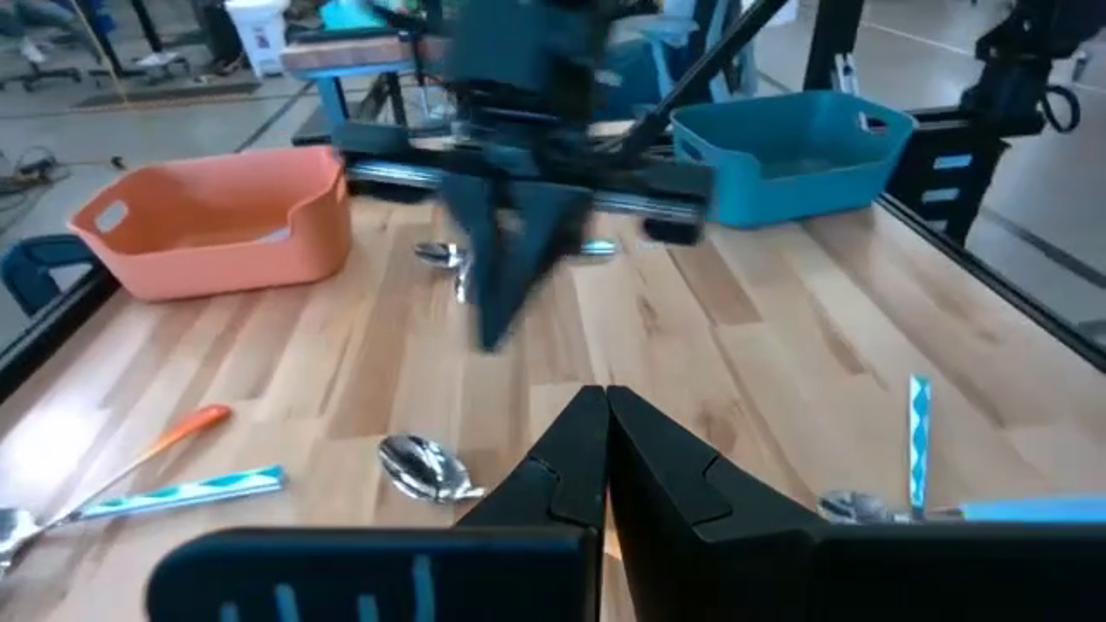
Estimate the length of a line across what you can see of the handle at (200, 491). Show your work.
Actual size ~ 11.2 cm
Edge pixels: (76, 514), (285, 476)
Size in pixels = sqrt((285 - 76)**2 + (514 - 476)**2) = 212 px
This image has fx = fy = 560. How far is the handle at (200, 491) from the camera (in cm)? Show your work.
Depth = focal length * actual size / size in pixels = 560 * 11.2 / 212 = 29.6 cm
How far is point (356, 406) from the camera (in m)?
0.362
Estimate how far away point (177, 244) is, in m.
0.547
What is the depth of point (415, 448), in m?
0.310
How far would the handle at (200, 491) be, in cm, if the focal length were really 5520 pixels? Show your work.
Depth = focal length * actual size / size in pixels = 5520 * 11.2 / 212 = 291.6 cm
